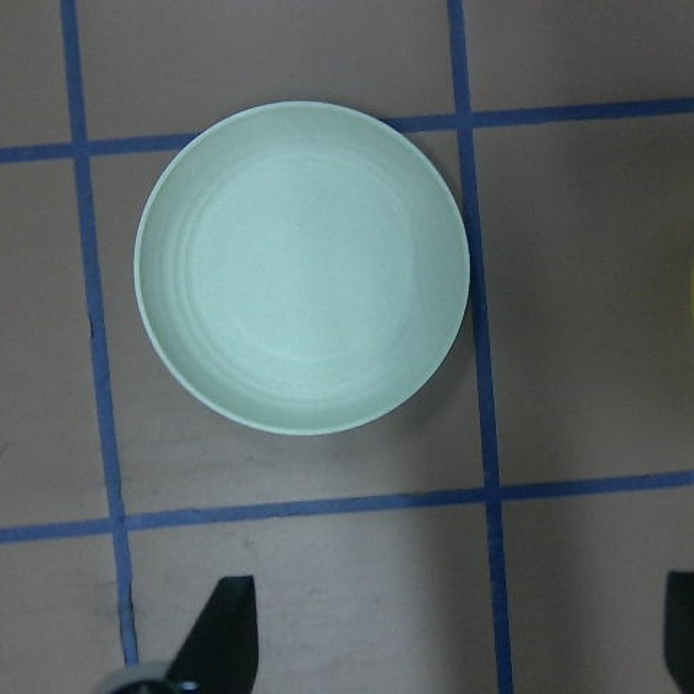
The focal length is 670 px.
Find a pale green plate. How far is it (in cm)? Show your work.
Location: (302, 249)
Endpoints: (135, 268), (467, 268)
Size in the image = 467 - 135 = 332 px
Real size ≈ 19.8 cm
Distance = focal length × real size / size in the image = 670 × 19.8 / 332 = 40.0 cm
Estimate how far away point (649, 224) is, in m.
0.426
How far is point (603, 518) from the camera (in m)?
0.435
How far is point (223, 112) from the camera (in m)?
0.419
